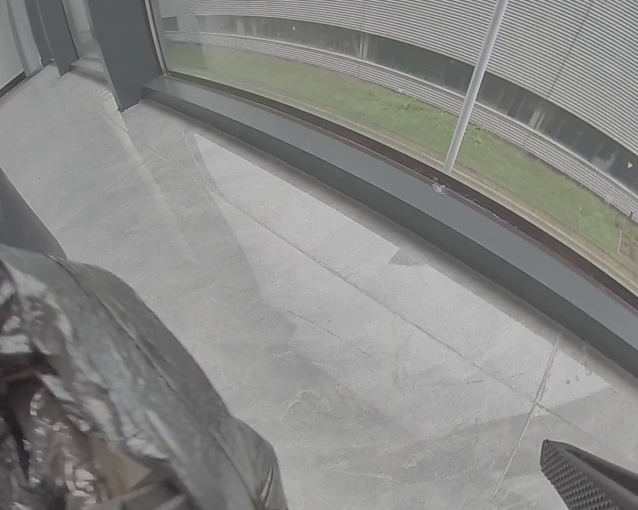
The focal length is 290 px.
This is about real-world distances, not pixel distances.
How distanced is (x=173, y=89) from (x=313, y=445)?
815 mm

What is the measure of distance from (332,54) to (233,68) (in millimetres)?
270

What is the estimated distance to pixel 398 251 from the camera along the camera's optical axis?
381mm

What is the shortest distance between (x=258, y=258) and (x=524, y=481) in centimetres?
41.5

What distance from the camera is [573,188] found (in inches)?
10.36

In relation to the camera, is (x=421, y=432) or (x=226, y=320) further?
(x=226, y=320)

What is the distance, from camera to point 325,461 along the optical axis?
243 millimetres

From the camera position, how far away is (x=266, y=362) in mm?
310

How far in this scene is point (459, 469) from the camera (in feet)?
0.713

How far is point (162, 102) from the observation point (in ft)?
2.314

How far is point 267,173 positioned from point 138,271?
24.6 centimetres

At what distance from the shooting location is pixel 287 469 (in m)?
0.243

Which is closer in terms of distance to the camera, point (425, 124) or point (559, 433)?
point (559, 433)

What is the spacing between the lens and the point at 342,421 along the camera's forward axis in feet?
0.867

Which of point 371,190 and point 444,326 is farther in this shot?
point 371,190

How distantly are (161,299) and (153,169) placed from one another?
0.301 m

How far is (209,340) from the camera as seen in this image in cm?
33.2

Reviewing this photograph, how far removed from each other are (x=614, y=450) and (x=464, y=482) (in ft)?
0.700

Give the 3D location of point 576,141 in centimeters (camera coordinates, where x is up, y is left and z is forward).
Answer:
(14.1, -27.1, 23.5)

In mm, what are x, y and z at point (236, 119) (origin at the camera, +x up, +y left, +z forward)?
(250, 160, 538)

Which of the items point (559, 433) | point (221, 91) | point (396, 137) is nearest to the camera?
point (559, 433)

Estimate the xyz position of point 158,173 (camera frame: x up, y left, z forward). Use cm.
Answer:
(15.6, 30.4, 53.5)

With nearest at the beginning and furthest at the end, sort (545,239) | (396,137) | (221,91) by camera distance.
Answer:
1. (545,239)
2. (396,137)
3. (221,91)
